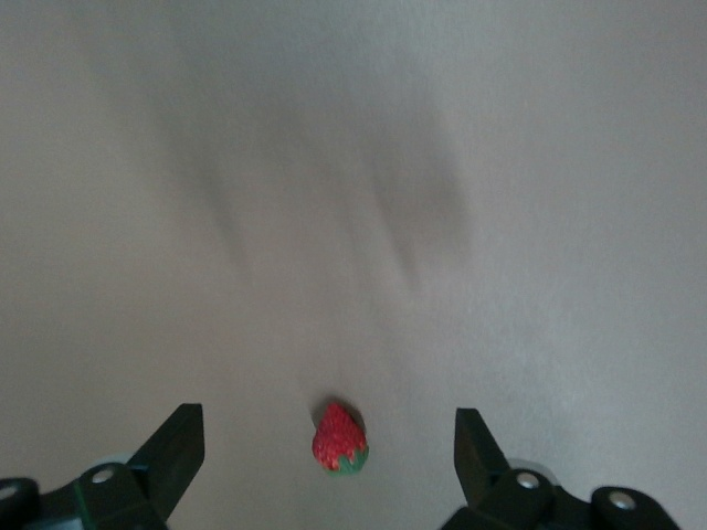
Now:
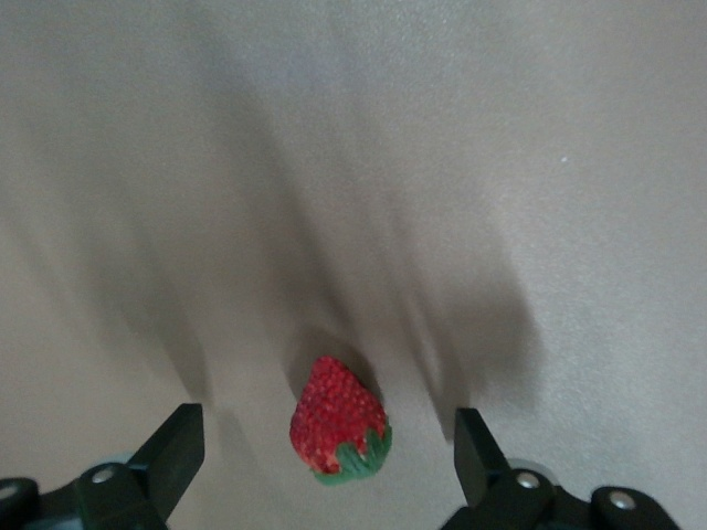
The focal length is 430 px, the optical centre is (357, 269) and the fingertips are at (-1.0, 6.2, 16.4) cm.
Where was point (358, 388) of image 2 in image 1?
[351, 423]
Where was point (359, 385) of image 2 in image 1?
[352, 422]
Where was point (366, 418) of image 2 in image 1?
[354, 441]
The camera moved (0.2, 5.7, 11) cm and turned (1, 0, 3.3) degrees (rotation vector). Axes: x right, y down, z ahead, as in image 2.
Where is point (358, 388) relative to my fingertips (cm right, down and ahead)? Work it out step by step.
Match in image 1: (351, 423)
Lens distortion: small
Corrected for the turn = (351, 423) rotated by (-1, 0, -3.3) degrees = (360, 432)
Parallax in y = 432 - 388 = 44 px
Pixels from centre = 432 - 269 = 163 px
Depth = (focal length * move down - pixels from centre * move ahead) / parallax = (430 * 5.7 - 163 * 11) / 44 = (2451 - 1793) / 44 = 658 / 44 = 15.0 cm
Right of the camera = (x - centre x) * depth / focal length = (358 - 357) * 15.0 / 430 = 0.0 cm
Down from the camera = (y - centre y) * depth / focal length = (388 - 269) * 15.0 / 430 = 4.2 cm
Offset = (right, down, depth) - fingertips = (0.0, 4.2, 15.0) - (-1.0, 6.2, 16.4) = (1.0, -2.0, -1.4) cm
Between the fingers? no
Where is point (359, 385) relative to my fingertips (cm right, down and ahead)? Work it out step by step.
Match in image 1: (352, 422)
Lens distortion: small
Corrected for the turn = (352, 422) rotated by (-1, 0, -3.3) degrees = (361, 431)
Parallax in y = 431 - 385 = 46 px
Pixels from centre = 431 - 269 = 162 px
Depth = (focal length * move down - pixels from centre * move ahead) / parallax = (430 * 5.7 - 162 * 11) / 46 = (2451 - 1782) / 46 = 669 / 46 = 14.5 cm
Right of the camera = (x - centre x) * depth / focal length = (359 - 357) * 14.5 / 430 = 0.1 cm
Down from the camera = (y - centre y) * depth / focal length = (385 - 269) * 14.5 / 430 = 3.9 cm
Offset = (right, down, depth) - fingertips = (0.1, 3.9, 14.5) - (-1.0, 6.2, 16.4) = (1.1, -2.3, -1.9) cm
Between the fingers? no
